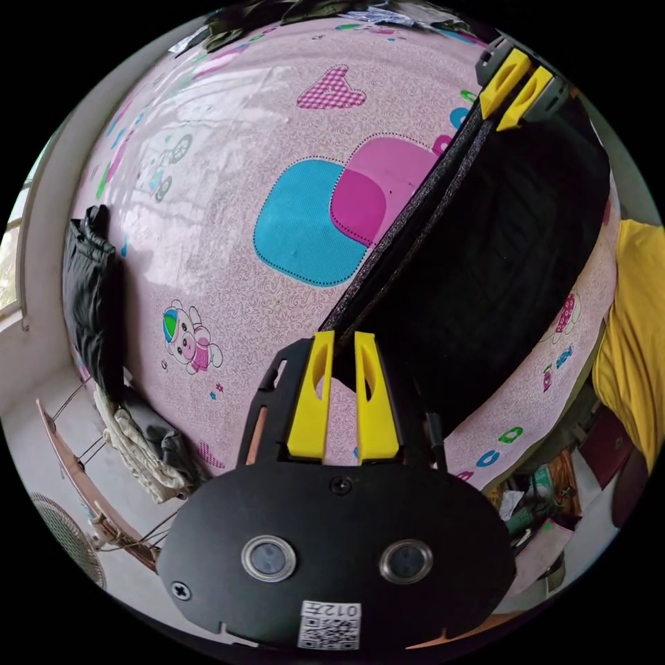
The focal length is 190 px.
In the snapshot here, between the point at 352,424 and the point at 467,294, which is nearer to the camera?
the point at 467,294

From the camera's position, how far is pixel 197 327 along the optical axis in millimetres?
271

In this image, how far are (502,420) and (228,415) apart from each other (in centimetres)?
48.4

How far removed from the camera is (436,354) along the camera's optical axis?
0.209 metres

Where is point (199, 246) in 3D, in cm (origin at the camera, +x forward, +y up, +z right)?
(22.8, 13.7, -20.2)

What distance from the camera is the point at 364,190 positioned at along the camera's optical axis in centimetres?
17.7

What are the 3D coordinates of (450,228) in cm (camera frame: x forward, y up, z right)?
(16.0, 11.3, 11.7)

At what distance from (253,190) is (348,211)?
0.427 ft

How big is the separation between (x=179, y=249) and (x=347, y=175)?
27.6 centimetres

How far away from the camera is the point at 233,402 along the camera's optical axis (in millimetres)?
307

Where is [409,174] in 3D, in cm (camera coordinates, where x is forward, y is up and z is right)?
(16.2, 18.3, 8.2)

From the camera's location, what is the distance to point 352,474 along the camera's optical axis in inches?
1.97

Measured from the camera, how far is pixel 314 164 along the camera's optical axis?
174 mm

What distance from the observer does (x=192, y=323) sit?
270mm

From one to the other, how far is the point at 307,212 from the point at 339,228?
4.3cm

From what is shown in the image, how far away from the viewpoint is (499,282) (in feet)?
0.546

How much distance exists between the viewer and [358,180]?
174mm

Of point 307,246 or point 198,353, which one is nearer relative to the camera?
point 307,246

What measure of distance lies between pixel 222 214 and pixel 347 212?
172mm

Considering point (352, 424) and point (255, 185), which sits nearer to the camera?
point (255, 185)

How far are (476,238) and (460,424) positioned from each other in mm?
255
